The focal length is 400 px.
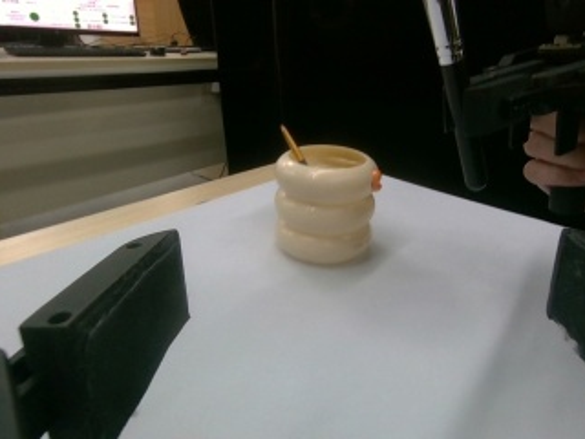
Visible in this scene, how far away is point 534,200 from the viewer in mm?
937

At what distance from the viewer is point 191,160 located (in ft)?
6.087

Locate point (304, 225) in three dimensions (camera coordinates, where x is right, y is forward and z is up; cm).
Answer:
(1.2, 37.7, -0.6)

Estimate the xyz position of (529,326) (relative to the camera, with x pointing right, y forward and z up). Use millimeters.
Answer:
(198, 314, -90)

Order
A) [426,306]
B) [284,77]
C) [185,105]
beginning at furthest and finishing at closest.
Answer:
[185,105]
[284,77]
[426,306]

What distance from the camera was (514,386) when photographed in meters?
0.259

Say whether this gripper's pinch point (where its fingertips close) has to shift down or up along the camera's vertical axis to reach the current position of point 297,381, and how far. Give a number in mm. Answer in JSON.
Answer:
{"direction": "down", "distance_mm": 101}

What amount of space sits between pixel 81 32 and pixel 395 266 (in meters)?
1.713

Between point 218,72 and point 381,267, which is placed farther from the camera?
point 218,72

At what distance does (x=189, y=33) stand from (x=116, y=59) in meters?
0.857

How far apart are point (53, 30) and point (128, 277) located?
6.071ft

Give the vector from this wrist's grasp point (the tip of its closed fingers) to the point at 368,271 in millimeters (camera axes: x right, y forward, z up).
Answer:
(56, 276, -44)

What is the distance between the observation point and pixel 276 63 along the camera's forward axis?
1483 mm

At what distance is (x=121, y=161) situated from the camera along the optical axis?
5.281 feet

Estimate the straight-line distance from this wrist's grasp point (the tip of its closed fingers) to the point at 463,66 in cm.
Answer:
11.7

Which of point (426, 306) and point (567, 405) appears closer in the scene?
point (567, 405)

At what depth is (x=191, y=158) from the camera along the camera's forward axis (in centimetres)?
185.3

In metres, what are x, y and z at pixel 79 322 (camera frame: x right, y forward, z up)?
(-0.031, 0.061, -0.015)

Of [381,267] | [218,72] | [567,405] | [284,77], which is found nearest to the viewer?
[567,405]

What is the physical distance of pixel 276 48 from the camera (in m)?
1.459

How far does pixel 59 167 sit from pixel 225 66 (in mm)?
677

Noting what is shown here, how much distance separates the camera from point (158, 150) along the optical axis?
171.4 centimetres

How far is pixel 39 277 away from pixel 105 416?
36.3cm

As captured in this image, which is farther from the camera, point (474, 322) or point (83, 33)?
point (83, 33)

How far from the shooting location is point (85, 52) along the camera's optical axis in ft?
5.046

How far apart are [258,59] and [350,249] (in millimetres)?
1217

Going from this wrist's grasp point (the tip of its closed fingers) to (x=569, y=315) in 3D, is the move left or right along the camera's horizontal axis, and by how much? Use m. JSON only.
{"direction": "right", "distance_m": 0.039}
